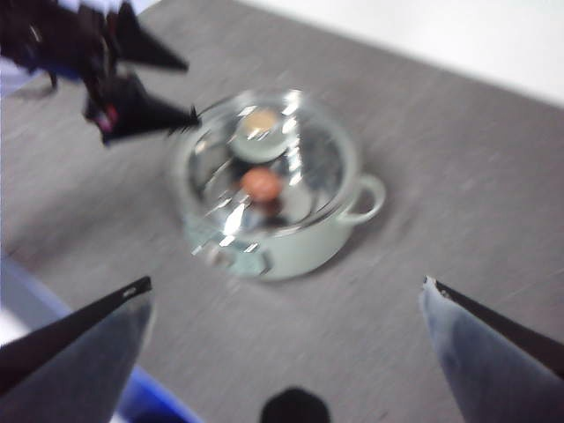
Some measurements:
### With the picture turned half a revolution, where would the lid lie relative to the gripper, right or left?
Right.

### Which direction, right or left, in the camera's frame, would you tell someone to slide the gripper so it sits level with the lid side to side?
Left.

